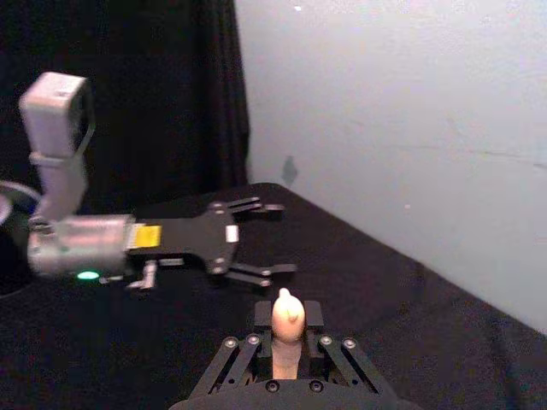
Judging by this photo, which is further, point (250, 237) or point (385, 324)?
point (250, 237)

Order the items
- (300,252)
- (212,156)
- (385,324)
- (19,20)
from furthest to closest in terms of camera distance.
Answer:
(212,156) → (19,20) → (300,252) → (385,324)

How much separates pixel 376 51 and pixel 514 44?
0.183 m

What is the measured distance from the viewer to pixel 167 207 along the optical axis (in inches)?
28.40

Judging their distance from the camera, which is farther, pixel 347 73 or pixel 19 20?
pixel 19 20

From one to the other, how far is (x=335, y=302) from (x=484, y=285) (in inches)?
7.26

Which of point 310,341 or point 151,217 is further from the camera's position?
point 151,217

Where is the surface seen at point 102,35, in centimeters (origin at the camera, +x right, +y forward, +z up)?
(-38.1, 75.4, 38.5)

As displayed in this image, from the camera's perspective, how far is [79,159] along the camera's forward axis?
0.784 ft

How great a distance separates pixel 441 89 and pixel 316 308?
14.40 inches

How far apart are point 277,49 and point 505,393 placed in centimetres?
66.6

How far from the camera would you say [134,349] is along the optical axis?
1.158 feet

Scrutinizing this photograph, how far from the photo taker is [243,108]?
34.85 inches

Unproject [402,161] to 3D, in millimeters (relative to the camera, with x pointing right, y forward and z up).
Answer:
(187, 480, 62)

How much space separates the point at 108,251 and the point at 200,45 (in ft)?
2.366

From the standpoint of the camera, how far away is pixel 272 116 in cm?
78.5

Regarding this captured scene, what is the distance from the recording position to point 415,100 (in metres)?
0.438

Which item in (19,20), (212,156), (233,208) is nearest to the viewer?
(233,208)

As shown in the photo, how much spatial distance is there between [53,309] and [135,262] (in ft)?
0.670

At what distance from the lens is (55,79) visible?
0.670 feet

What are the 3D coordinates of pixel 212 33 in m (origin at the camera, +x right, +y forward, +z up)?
(-0.145, 0.820, 0.421)

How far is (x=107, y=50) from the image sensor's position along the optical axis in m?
0.766

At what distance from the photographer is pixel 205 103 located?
89.7 cm
